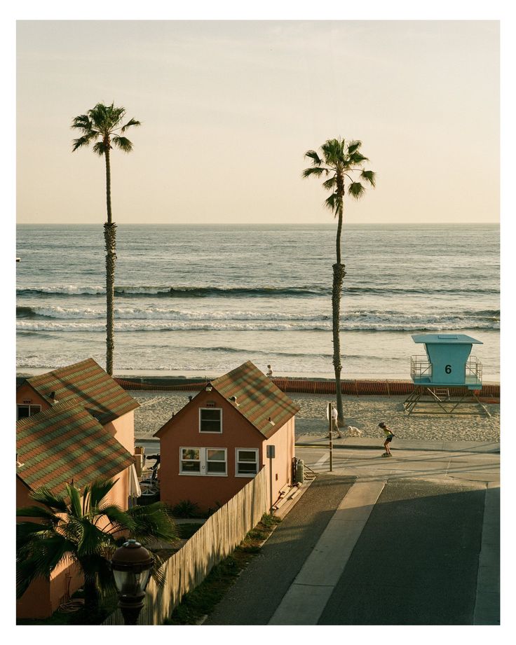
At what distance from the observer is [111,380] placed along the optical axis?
27609 mm

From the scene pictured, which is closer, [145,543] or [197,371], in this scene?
[145,543]

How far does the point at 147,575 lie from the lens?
11047 mm

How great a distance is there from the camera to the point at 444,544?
68.5ft

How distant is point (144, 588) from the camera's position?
36.3 feet

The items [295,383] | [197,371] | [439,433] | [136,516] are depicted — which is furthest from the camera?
[197,371]

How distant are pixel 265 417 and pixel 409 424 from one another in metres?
12.7

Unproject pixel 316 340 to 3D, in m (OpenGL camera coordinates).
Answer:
(4.40, -1.37, -65.25)

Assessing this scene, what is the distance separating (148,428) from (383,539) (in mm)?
15936

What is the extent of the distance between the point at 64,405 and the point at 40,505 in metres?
4.32

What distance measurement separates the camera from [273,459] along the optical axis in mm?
24828

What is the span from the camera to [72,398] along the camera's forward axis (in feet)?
79.2

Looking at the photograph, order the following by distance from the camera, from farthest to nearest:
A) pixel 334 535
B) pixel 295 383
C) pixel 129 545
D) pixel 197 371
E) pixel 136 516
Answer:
pixel 197 371 > pixel 295 383 > pixel 334 535 > pixel 136 516 > pixel 129 545

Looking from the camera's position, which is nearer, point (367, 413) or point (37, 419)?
point (37, 419)

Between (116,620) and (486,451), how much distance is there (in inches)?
824

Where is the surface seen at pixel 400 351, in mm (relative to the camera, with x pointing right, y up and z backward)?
(9872, -1989, -60062)

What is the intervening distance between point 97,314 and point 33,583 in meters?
64.2

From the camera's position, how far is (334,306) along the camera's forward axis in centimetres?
3738

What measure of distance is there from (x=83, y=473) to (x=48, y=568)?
4618 millimetres

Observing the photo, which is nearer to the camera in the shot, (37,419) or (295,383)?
(37,419)

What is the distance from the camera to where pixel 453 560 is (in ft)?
64.7

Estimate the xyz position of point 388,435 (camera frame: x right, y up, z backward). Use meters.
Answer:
(4.60, -3.99, -30.72)

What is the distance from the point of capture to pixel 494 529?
867 inches
